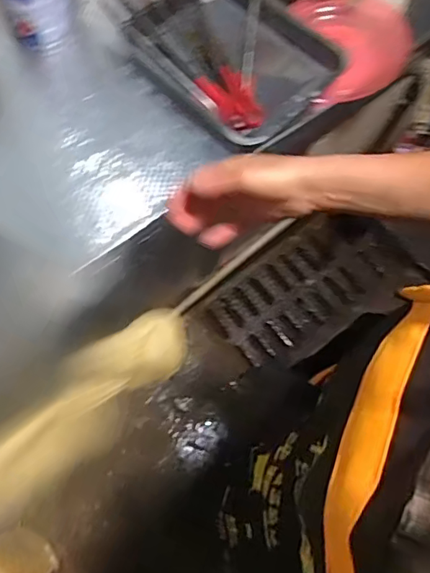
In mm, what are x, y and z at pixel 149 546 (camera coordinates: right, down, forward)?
(-179, 623, 1319)

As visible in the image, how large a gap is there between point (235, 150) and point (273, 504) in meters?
0.535

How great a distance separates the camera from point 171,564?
1320mm

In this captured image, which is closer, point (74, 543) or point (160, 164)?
point (160, 164)

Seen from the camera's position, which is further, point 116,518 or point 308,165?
point 116,518

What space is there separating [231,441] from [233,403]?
9.2cm

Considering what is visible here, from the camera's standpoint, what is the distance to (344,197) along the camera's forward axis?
46.7 cm

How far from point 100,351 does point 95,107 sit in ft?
1.604

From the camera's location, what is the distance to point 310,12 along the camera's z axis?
875mm

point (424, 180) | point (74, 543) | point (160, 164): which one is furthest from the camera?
point (74, 543)

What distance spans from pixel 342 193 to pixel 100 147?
0.485m

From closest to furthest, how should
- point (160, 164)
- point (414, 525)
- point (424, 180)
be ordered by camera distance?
point (414, 525)
point (424, 180)
point (160, 164)

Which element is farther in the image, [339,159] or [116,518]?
[116,518]

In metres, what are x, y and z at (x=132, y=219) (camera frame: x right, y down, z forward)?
(-0.136, -0.111, 0.774)

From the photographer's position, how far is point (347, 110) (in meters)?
0.901

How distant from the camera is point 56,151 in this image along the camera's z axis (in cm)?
79.5

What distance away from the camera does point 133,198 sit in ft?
2.572

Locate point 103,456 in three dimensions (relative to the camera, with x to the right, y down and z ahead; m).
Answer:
(-0.291, 0.410, 1.280)

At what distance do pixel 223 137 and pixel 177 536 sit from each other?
1.015m

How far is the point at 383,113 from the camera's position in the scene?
111.9cm

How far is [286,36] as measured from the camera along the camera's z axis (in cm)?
85.9

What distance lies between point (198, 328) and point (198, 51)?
79.6cm

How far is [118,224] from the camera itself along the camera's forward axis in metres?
0.773
